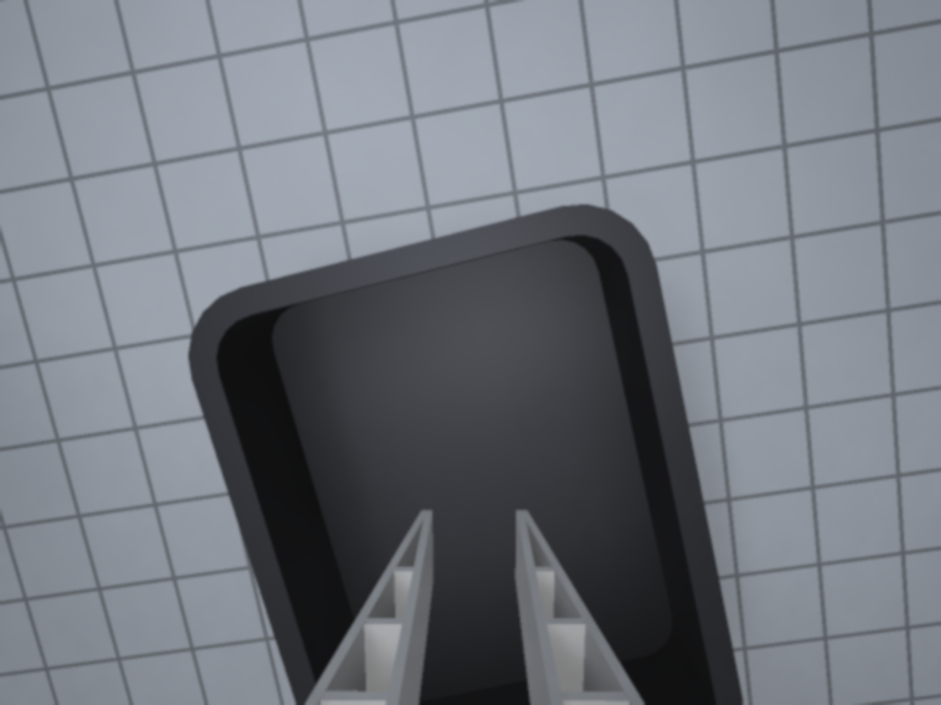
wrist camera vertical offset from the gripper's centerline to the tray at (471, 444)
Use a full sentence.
Looking through the wrist camera, the vertical separation between the gripper's forward line and the tray at (471, 444) is 0.3 cm up.

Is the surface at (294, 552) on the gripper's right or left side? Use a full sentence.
Aligning the TCP with the surface at (294, 552) requires a shift to the left.

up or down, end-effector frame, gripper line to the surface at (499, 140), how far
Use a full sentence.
From the hand camera's perspective, the surface at (499, 140) is offset from the gripper centerline by 10.7 cm up.

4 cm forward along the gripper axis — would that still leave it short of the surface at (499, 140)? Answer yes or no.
yes

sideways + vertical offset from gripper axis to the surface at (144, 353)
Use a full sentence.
Lining up the fingers on the surface at (144, 353) means moving them 11.7 cm to the left and 3.5 cm up.

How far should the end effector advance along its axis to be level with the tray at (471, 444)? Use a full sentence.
Measured along the approach axis, the fingertips are short of the tray at (471, 444) by 6.7 cm.

